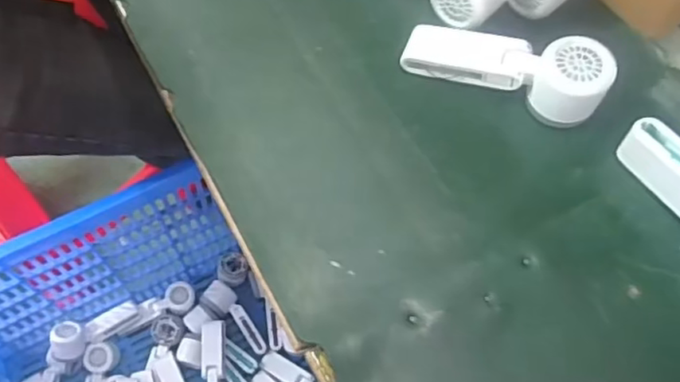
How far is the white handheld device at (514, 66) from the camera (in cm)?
51.6
